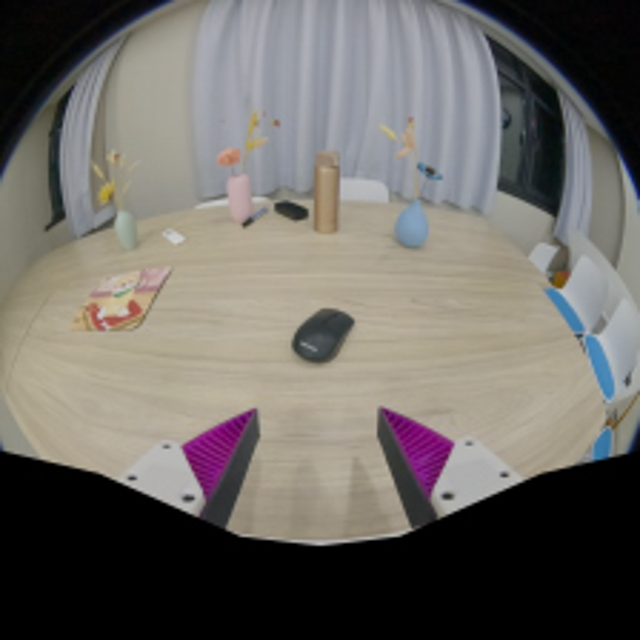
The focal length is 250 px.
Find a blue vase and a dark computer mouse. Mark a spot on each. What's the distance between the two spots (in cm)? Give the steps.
Blue vase: pixel (412, 224), depth ≈ 53.9 cm
Dark computer mouse: pixel (318, 338), depth ≈ 32.9 cm
Difference across the image ≈ 33.6 cm
Depth difference = 53.9 - 32.9 = 21.0 cm
Total distance = √(difference across the image² + depth difference²) = √(33.6² + 21.0²) = 39.6 cm
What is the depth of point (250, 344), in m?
0.352
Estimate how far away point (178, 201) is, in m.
1.153
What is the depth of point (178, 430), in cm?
24.6
